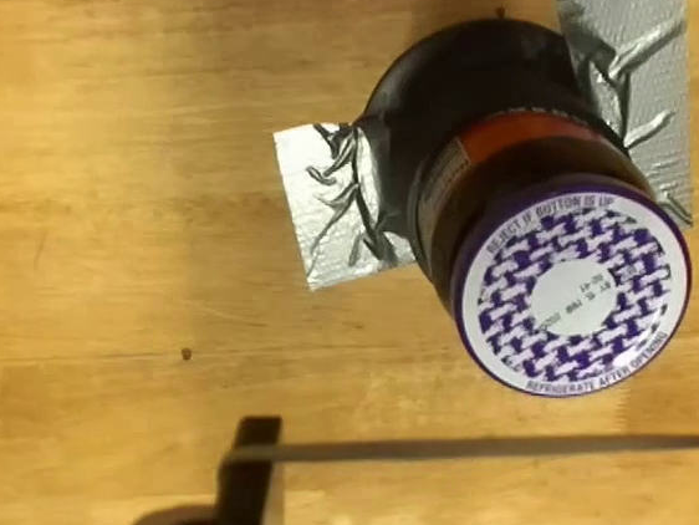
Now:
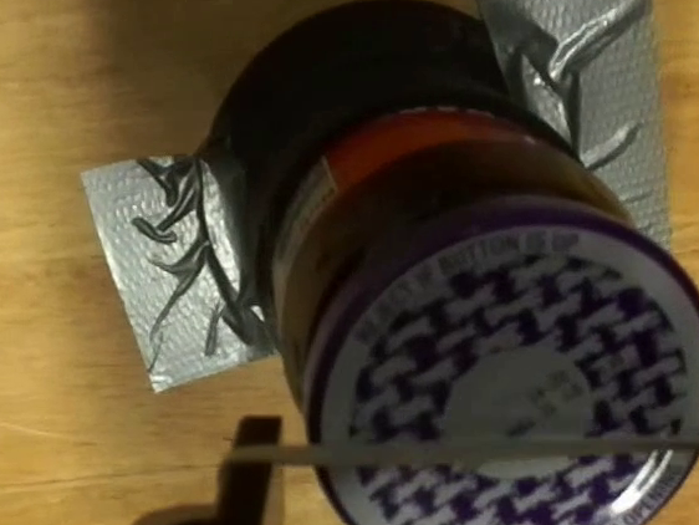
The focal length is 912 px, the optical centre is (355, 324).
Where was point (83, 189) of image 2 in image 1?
[274, 145]
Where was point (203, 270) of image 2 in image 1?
[352, 205]
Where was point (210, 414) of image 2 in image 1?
[347, 308]
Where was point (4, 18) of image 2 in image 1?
[233, 26]
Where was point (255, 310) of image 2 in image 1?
[387, 235]
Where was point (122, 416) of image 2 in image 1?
[286, 306]
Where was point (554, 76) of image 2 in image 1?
[612, 76]
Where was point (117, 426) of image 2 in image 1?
[282, 313]
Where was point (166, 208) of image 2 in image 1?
[330, 160]
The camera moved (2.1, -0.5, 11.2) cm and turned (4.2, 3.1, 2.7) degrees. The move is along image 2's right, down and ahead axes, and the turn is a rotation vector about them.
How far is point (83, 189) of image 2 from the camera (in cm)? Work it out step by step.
Match in image 1: (274, 145)
Lens distortion: small
Corrected for the turn = (274, 145) rotated by (-4.2, -3.1, -2.7) degrees = (218, 218)
Disparity in x = 218 - 83 = 135 px
Pixels from centre = 218 - 355 = -137 px
Depth = (focal length * move right - pixels from centre * move ahead) / disparity = (912 * 2.1 - (-137) * 11.2) / 135 = (1915.2 - (-1534.4)) / 135 = 3449.6 / 135 = 25.6 cm
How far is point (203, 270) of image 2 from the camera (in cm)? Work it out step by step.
Match in image 1: (352, 205)
Lens distortion: small
Corrected for the turn = (352, 205) rotated by (-4.2, -3.1, -2.7) degrees = (299, 274)
Disparity in x = 299 - 203 = 96 px
Pixels from centre = 299 - 355 = -56 px
Depth = (focal length * move right - pixels from centre * move ahead) / disparity = (912 * 2.1 - (-56) * 11.2) / 96 = (1915.2 - (-627.2)) / 96 = 2542.4 / 96 = 26.5 cm
